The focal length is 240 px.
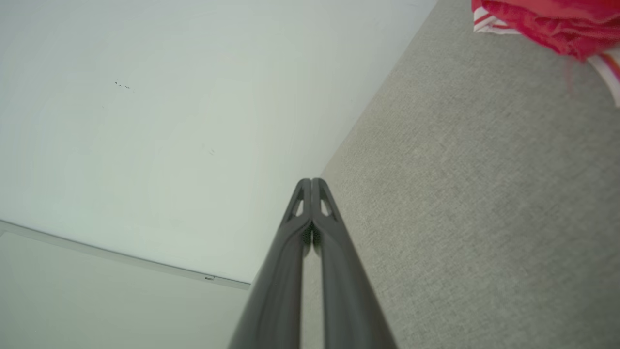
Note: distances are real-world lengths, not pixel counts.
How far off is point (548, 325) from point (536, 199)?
0.064m

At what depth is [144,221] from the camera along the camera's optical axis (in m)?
0.844

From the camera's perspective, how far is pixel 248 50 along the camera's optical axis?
53.8 cm

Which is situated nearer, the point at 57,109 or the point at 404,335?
the point at 404,335

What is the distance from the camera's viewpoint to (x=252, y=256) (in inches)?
38.21

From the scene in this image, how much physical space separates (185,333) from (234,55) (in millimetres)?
1019

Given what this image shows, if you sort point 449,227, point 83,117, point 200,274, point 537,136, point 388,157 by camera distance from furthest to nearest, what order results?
point 200,274
point 83,117
point 388,157
point 449,227
point 537,136

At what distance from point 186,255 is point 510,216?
3.550ft

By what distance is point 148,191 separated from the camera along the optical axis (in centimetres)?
76.8

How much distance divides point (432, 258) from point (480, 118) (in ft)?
0.368

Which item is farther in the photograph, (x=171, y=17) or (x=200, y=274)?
(x=200, y=274)

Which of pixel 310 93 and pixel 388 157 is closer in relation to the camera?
pixel 388 157

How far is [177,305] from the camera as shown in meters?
0.954

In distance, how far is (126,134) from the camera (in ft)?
2.145

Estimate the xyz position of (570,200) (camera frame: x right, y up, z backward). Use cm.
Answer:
(13.5, -1.6, -11.4)

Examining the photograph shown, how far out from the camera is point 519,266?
12.4 centimetres

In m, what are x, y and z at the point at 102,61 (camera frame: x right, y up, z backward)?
(-0.483, 0.258, -0.538)

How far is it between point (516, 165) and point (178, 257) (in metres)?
1.118

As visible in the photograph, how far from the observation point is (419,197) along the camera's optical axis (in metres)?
0.202

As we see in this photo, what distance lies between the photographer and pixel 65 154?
650 millimetres

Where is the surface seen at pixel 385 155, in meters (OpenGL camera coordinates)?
(0.088, 0.017, -0.269)

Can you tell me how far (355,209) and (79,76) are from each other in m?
0.704

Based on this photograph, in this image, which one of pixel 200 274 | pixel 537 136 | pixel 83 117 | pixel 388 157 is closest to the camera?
pixel 537 136
